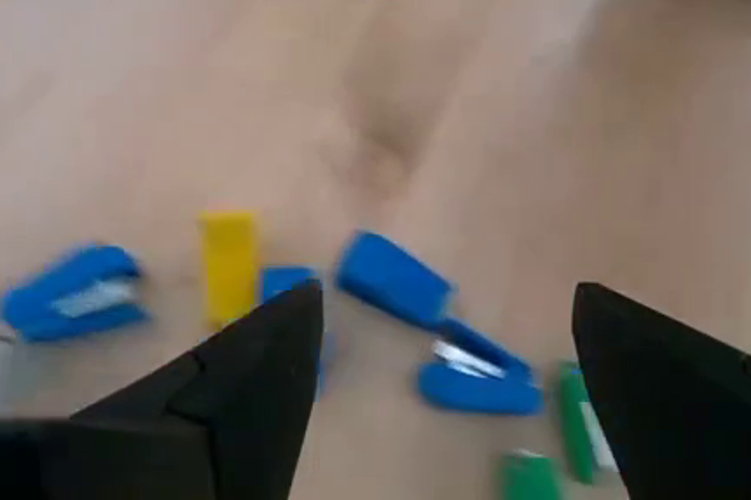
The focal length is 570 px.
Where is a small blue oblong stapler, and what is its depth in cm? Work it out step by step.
Position in the image: (75, 301)
Edge pixels: (61, 257), (80, 335)
Span in pixels = √((80 - 61)² + (335 - 257)²) = 80 px
Physical span ≈ 2.5 cm
Distance from the camera = focal length × physical span / span in pixels = 570 × 2.5 / 80 = 17.8 cm
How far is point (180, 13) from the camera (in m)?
0.231
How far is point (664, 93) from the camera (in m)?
0.257
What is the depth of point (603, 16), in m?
0.266
